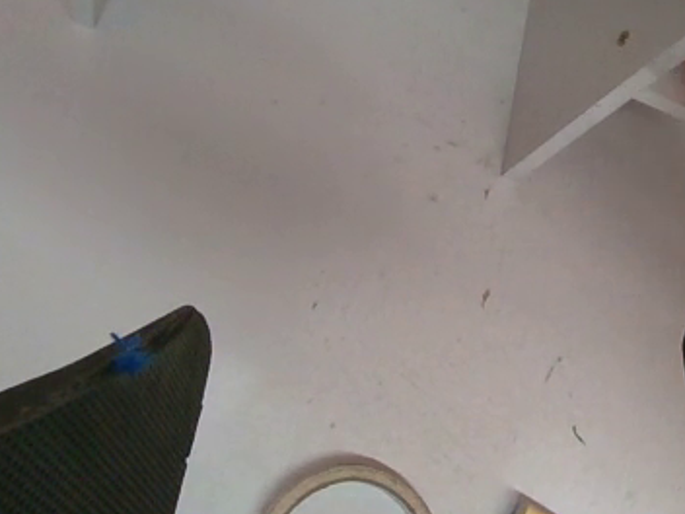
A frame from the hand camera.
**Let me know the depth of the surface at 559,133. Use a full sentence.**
Measured from the camera, the surface at 559,133 is 38.6 cm away.

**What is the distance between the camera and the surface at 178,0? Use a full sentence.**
The z-distance from the camera to the surface at 178,0 is 41.9 cm.

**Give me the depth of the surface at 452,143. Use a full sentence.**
The estimated depth of the surface at 452,143 from the camera is 44.3 cm.

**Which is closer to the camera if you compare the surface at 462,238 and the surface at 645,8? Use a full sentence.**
Checking the surface at 462,238 against the surface at 645,8, the one with less depth is the surface at 645,8.

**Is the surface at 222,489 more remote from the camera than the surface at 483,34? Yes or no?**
no

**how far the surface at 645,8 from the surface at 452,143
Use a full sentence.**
The distance separating the surface at 645,8 and the surface at 452,143 is roughly 14.1 cm.

